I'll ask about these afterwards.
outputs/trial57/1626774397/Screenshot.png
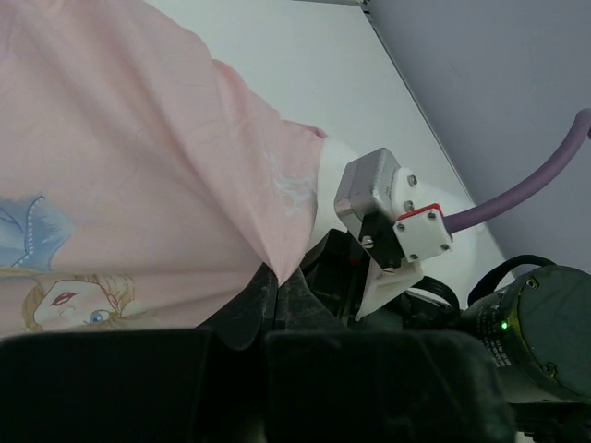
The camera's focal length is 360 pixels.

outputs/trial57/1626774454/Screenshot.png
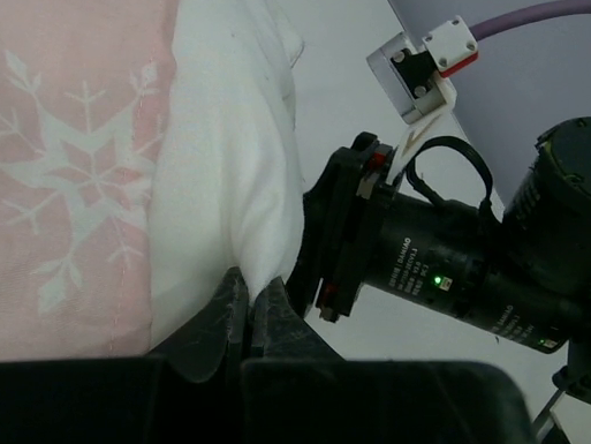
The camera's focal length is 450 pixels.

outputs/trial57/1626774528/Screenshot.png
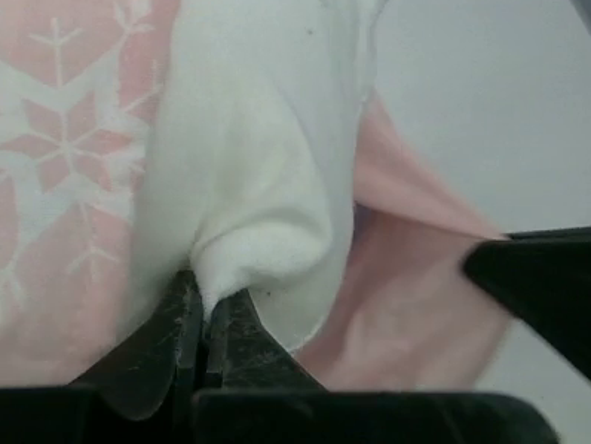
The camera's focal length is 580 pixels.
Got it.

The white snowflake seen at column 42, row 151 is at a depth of 0.157 m.
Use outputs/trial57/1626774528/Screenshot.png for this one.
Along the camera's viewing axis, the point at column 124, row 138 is 0.155 m out.
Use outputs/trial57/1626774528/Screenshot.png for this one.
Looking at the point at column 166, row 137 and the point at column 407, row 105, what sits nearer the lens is the point at column 166, row 137.
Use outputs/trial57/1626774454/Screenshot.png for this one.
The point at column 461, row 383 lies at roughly 0.033 m from the camera.
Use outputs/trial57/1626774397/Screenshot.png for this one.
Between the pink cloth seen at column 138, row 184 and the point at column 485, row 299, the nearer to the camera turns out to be the point at column 485, row 299.
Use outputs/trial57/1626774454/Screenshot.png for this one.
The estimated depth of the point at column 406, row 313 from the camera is 0.472 m.
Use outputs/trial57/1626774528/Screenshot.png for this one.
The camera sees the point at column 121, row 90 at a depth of 0.156 m.
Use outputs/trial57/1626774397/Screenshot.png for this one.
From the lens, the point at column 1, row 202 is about 0.189 m away.
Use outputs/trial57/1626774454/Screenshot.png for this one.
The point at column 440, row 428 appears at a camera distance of 0.031 m.
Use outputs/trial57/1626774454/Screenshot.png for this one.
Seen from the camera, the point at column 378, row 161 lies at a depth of 0.238 m.
